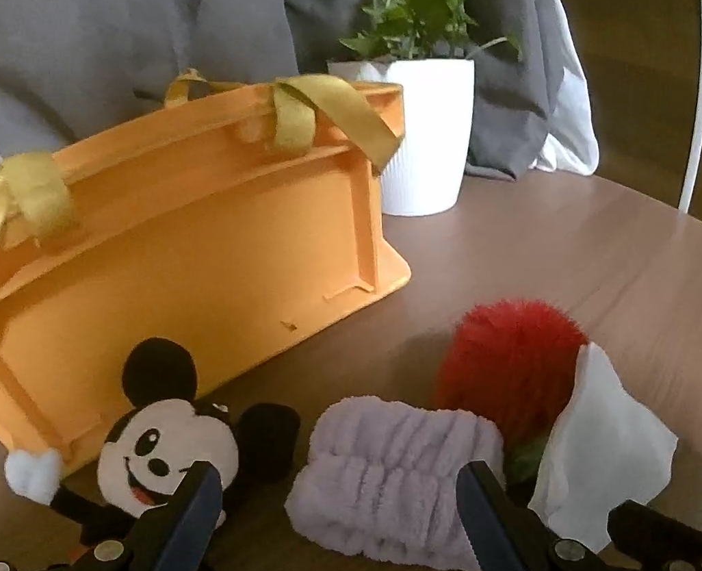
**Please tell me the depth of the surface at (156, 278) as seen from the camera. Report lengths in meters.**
The surface at (156, 278) sits about 0.18 meters away.

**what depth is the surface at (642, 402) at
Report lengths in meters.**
Approximately 0.19 meters.

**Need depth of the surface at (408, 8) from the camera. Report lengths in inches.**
12 inches from the camera.

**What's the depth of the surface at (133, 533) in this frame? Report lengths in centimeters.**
Estimated at 7 centimeters.

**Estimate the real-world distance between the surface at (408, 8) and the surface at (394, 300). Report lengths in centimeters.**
approx 26 centimeters

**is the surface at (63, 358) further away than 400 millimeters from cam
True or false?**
False

